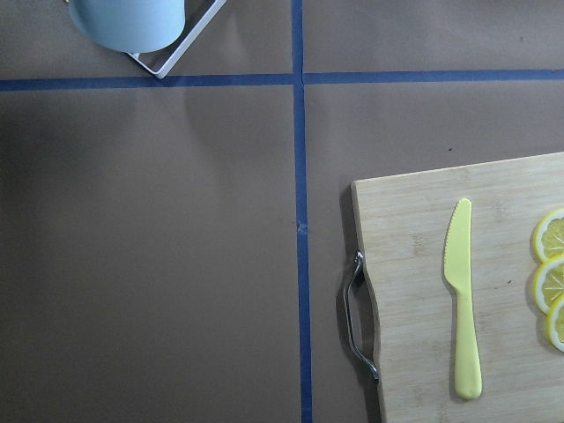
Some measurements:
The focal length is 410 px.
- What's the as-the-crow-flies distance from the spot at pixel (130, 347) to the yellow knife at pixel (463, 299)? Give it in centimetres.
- roughly 29.4 centimetres
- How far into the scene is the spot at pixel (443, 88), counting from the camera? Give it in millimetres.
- roughly 370 millimetres
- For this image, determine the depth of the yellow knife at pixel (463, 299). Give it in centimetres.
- roughly 35.5 centimetres
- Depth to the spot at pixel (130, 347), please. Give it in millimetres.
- roughly 363 millimetres
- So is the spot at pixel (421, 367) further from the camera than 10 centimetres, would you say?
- yes
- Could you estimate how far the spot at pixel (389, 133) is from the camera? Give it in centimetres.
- roughly 36.9 centimetres
